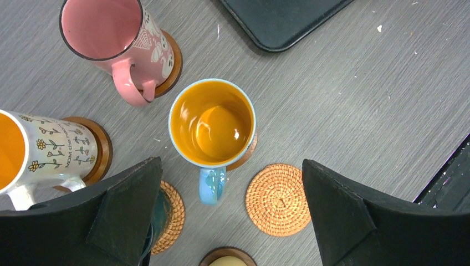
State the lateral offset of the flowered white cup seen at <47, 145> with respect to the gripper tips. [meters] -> From here, 0.196 meters to the left.
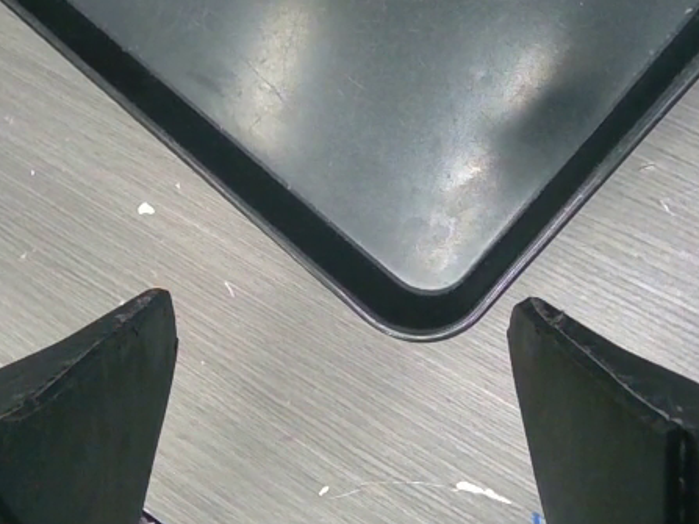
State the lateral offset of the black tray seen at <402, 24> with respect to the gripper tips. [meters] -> From here, 0.025 meters to the right.
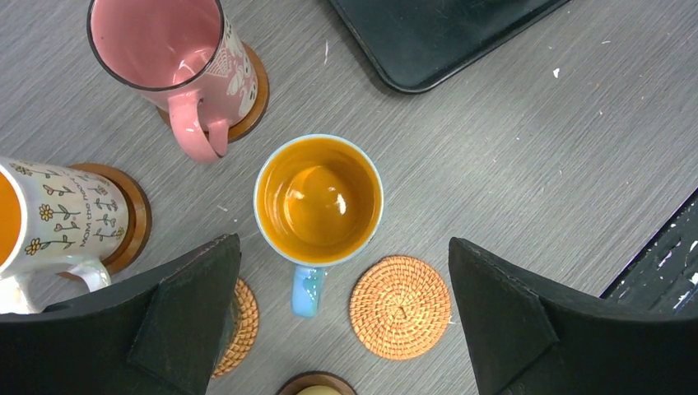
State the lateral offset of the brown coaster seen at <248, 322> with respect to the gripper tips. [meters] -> From here, 0.093 meters to the left.
